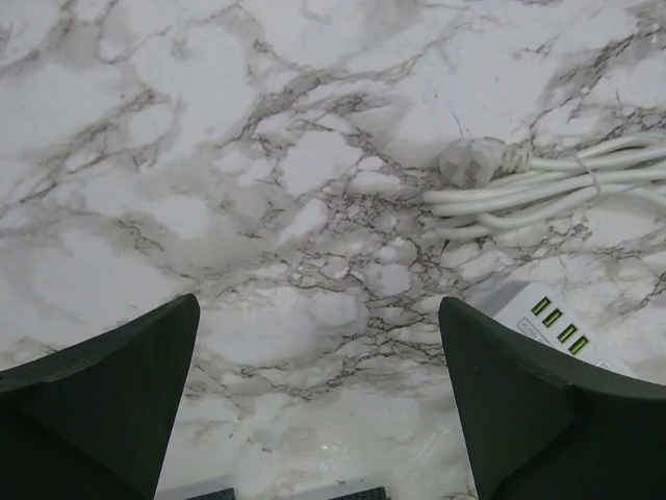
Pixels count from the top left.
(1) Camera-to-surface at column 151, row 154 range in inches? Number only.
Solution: 11.6
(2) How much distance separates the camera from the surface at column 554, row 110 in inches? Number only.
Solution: 11.1
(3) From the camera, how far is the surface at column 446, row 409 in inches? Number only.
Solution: 10.7
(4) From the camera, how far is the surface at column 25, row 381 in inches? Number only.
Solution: 2.9
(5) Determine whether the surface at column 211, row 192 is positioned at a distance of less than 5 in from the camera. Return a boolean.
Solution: false
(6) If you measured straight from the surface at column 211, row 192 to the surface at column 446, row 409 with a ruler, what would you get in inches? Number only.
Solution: 8.7
